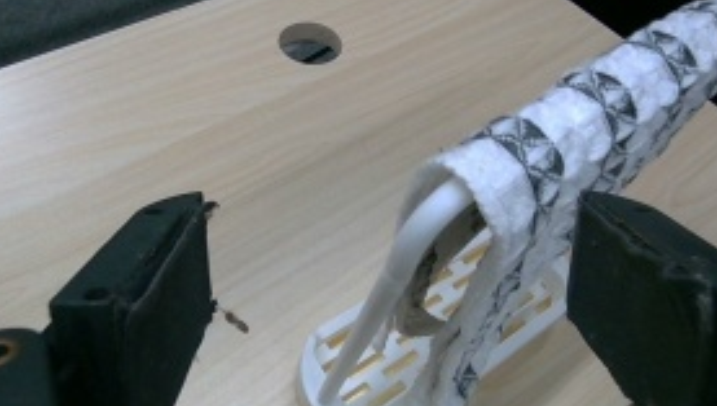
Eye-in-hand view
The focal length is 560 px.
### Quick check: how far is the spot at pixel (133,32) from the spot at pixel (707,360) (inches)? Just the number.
16.8

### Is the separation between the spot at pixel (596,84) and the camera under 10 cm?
Nope

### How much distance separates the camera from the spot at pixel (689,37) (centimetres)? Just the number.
16.5

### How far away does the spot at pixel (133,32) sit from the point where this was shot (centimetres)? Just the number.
40.8

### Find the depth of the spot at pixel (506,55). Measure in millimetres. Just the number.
458

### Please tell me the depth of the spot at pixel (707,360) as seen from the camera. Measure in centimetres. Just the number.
6.7

